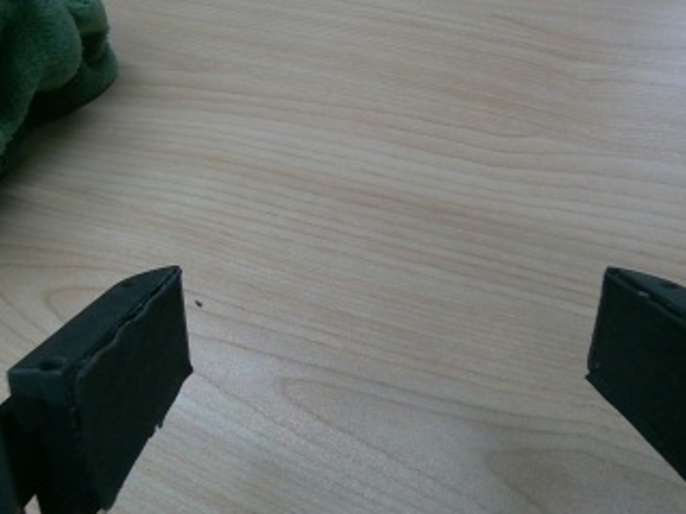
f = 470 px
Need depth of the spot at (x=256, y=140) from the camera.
The depth of the spot at (x=256, y=140) is 19.7 cm.
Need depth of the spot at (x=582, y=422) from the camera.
The depth of the spot at (x=582, y=422) is 12.1 cm.
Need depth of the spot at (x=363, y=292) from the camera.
The depth of the spot at (x=363, y=292) is 14.9 cm.
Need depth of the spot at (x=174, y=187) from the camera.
The depth of the spot at (x=174, y=187) is 18.4 cm.
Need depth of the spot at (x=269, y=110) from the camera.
The depth of the spot at (x=269, y=110) is 20.9 cm.
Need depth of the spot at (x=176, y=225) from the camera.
The depth of the spot at (x=176, y=225) is 17.1 cm.
